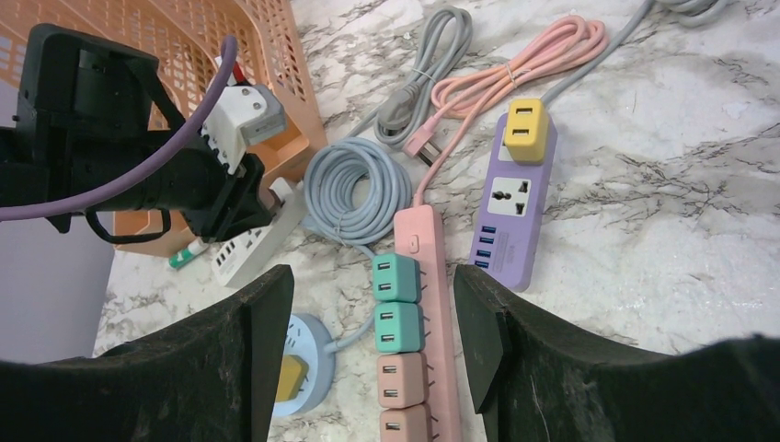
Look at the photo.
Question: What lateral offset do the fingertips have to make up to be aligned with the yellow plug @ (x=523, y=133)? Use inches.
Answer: From here, 4.4 inches right.

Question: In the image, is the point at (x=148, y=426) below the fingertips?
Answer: Yes.

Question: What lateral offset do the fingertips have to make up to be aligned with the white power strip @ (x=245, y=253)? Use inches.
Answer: From here, 6.9 inches left.

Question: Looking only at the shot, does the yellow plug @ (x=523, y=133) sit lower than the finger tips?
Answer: No.

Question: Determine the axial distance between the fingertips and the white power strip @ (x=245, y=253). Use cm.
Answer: About 21.1 centimetres.

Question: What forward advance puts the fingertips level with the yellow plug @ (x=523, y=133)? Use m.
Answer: Estimated 0.169 metres.

